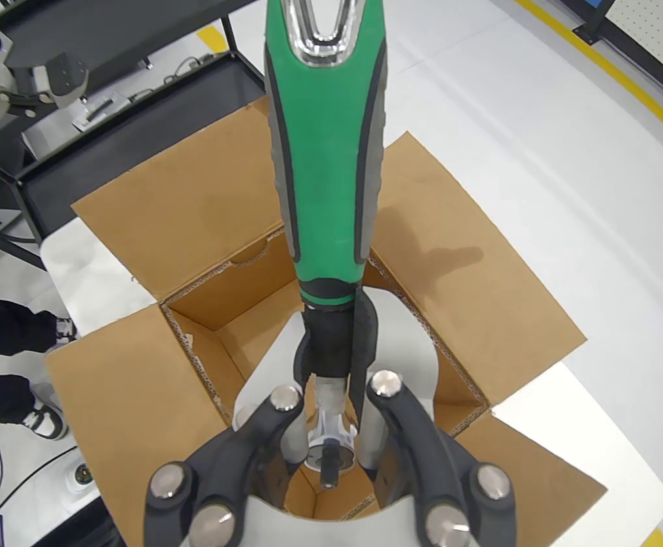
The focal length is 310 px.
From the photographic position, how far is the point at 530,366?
302 millimetres

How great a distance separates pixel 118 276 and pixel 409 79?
150.9cm

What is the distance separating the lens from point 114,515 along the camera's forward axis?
0.25m

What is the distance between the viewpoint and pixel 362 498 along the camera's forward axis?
294 mm

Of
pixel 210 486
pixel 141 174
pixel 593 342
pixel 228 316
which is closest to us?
pixel 210 486

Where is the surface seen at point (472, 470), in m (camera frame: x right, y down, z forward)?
(0.031, 0.044, 0.065)

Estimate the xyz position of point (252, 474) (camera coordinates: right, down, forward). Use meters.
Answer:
(-0.018, 0.044, 0.065)

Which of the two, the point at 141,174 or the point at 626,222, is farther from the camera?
the point at 626,222

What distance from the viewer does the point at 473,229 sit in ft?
1.11

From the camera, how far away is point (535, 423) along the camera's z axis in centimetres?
43.7

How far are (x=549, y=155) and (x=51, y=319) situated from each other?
6.613ft

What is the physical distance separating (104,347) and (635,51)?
8.272 feet

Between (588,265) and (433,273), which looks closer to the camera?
(433,273)

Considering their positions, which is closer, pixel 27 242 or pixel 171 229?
pixel 171 229

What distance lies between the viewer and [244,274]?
410 mm

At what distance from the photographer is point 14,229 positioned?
1218 millimetres

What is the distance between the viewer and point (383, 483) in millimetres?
78

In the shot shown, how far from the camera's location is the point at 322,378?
0.12 metres

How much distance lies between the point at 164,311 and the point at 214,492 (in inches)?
12.96

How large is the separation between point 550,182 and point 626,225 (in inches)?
14.85

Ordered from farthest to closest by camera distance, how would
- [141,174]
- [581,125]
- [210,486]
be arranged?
[581,125] → [141,174] → [210,486]

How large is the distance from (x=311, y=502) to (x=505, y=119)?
1671 millimetres

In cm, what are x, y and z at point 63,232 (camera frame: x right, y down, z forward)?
(-48.1, -6.9, 56.6)
